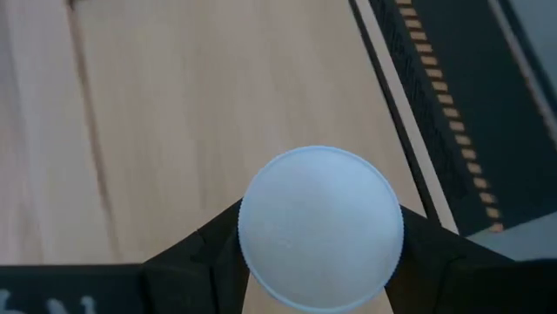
What is the Euclidean distance between the surface at (63, 45) and the white cap at (321, 228) (cm)? Leave out the unit.
27.2
Roughly how much farther back than the surface at (534, 281) is the surface at (63, 45) (cm)? Leave out the unit.
19.0
Can you tell how far the surface at (15, 282) is from the camera (cm)? Leave out the unit.
3.4
What's the camera depth reading for the surface at (296, 126) (cm)? Leave out the unit.
19.2
Checking: how far is the white cap at (321, 228) from my camera right now (cm)? Leave out the unit.
7.4
How far does the camera sit from the surface at (33, 255) (cm)? Leave out the unit.
19.7
Is the surface at (138, 132) in excess of 37 cm from the lens? Answer yes or no.
no
